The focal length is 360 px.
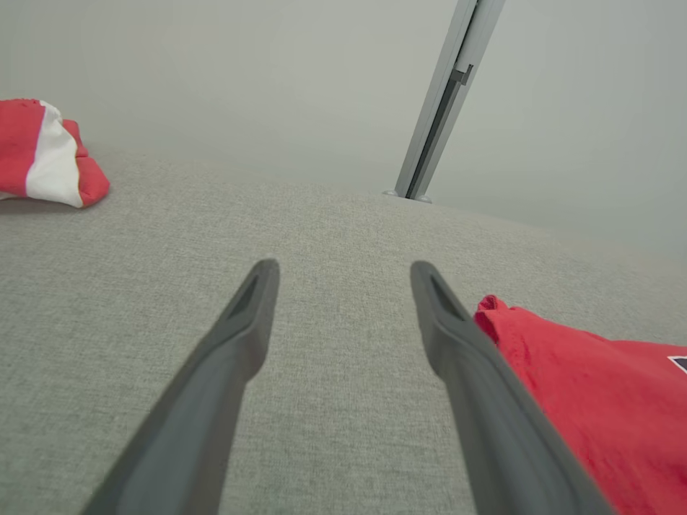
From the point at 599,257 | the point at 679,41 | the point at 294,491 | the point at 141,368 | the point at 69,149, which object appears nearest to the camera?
the point at 294,491

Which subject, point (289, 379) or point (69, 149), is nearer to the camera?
point (289, 379)

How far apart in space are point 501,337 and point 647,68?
72.5 centimetres

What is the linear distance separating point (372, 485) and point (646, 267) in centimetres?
46.3

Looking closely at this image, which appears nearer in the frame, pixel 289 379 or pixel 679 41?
pixel 289 379

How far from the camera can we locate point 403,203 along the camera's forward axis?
42.1cm

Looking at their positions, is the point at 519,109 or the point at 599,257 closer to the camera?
the point at 599,257

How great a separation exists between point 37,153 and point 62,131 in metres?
0.031

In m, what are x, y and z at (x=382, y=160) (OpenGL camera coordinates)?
(0.077, 0.193, -0.696)

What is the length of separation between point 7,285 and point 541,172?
825 millimetres

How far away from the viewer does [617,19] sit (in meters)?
0.552

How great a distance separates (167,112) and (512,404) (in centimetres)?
72.3

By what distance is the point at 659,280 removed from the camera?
1.308 ft

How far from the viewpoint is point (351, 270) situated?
11.02 inches

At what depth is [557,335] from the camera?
213 mm

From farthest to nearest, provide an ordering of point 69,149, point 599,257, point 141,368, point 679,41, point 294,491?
1. point 679,41
2. point 599,257
3. point 69,149
4. point 141,368
5. point 294,491

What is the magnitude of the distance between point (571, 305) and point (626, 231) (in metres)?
0.695

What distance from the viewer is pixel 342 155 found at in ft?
2.253

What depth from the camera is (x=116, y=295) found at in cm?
21.6

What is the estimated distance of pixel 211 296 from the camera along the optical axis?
0.229m

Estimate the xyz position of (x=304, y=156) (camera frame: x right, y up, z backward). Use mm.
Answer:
(-76, 197, -684)

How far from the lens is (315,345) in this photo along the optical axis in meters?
0.216

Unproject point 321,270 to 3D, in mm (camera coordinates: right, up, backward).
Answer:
(-17, -10, -270)
